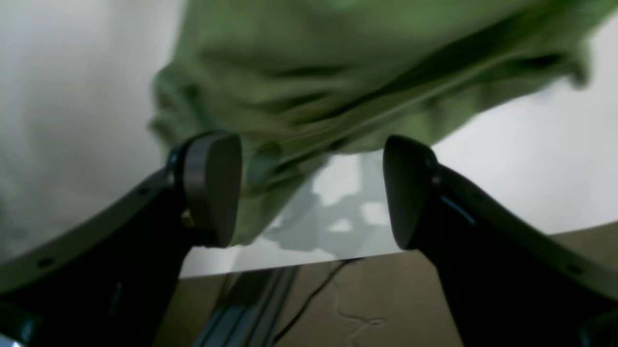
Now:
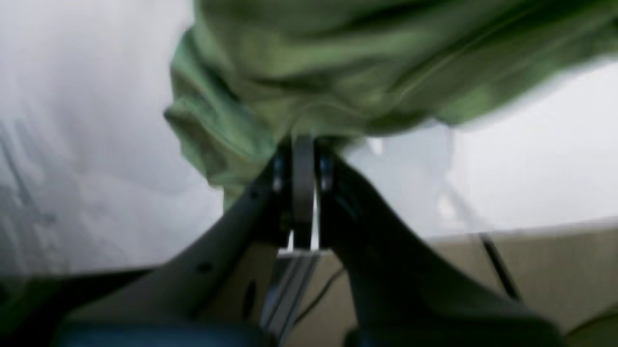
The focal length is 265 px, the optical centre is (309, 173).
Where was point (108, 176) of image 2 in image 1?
[88, 193]
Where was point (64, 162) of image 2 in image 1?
[42, 179]
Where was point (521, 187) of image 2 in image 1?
hidden
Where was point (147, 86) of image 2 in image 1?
[138, 109]
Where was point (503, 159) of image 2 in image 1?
hidden
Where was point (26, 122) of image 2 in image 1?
[6, 139]
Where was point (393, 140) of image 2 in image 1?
[360, 161]
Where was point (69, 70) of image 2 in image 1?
[60, 91]
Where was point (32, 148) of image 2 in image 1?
[8, 165]
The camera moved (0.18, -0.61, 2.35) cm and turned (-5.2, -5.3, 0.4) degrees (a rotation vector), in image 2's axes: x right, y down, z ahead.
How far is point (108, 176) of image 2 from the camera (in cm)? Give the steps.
In image 1: (88, 193)
Lens distortion: small
Corrected for the turn = (88, 193) rotated by (5.2, 5.3, -0.4) degrees = (127, 170)
Shift in x = 127 - 108 = 19 px
Pixels from centre = 127 - 309 = -182 px
Depth = (focal length * move right - pixels from centre * move ahead) / shift = (265 * 0.18 - (-182) * 2.35) / 19 = (47.7 - (-427.7)) / 19 = 475.4 / 19 = 25.0 cm
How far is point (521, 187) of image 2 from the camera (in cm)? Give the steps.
In image 1: hidden, so can't triangulate
Depth by eye ≈ 16.2 cm
